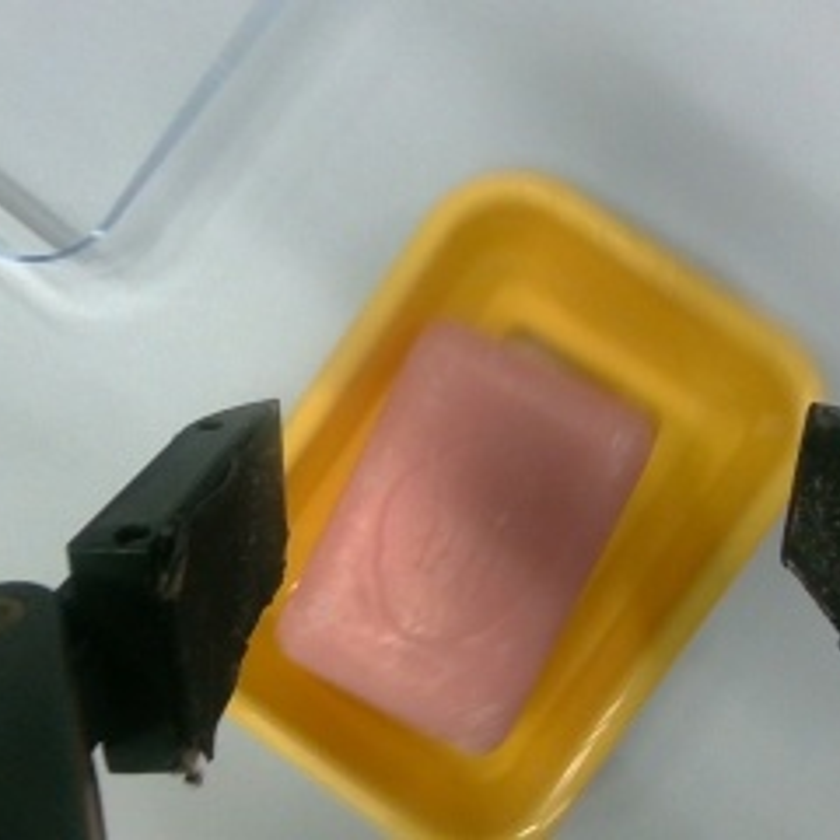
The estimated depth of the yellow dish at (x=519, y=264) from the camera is 0.173 m.
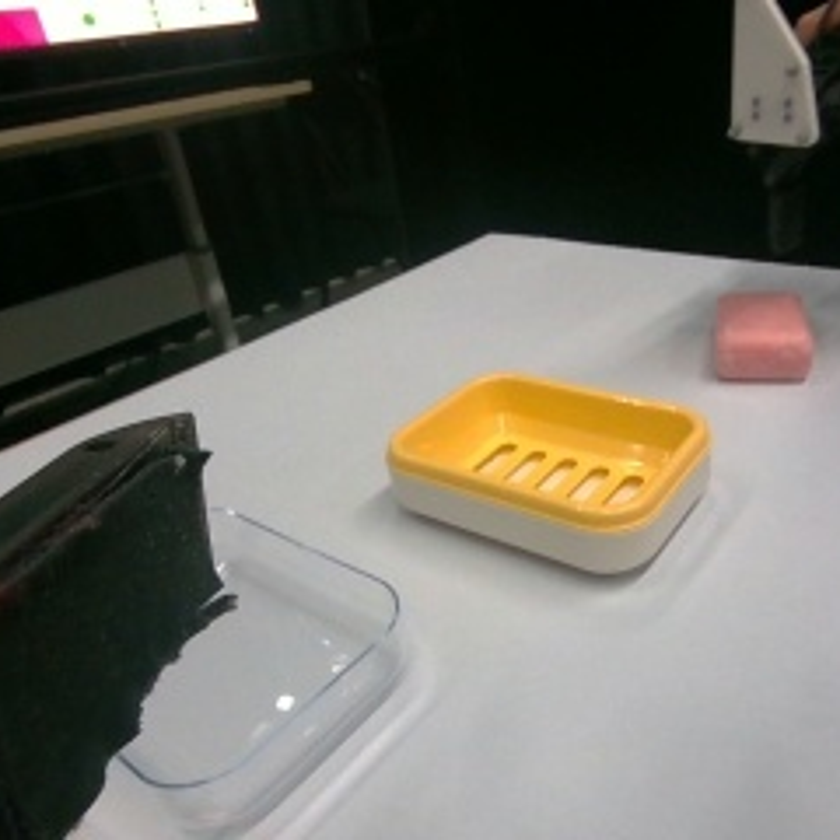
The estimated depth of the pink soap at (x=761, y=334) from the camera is 0.430 m.
